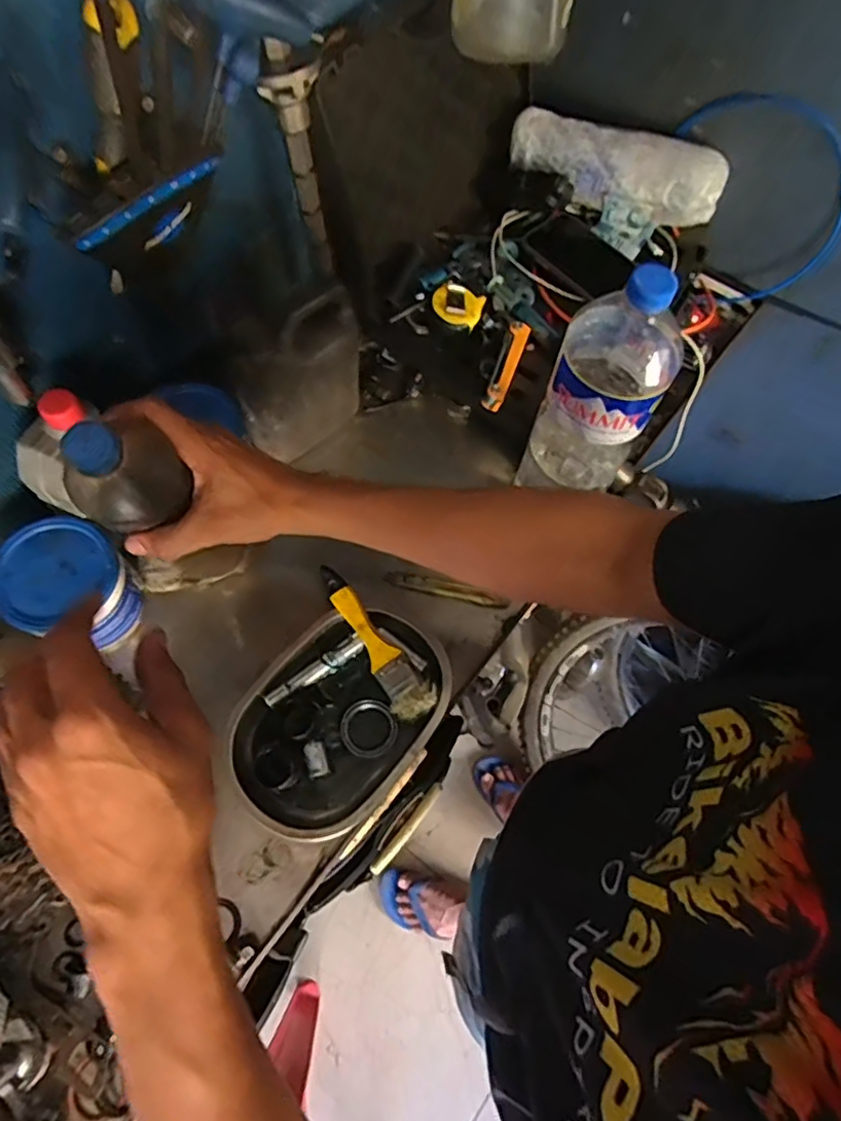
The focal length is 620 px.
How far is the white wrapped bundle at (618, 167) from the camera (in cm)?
73.4
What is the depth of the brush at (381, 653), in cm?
59.4
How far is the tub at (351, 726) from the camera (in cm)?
59.5
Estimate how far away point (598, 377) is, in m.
0.489
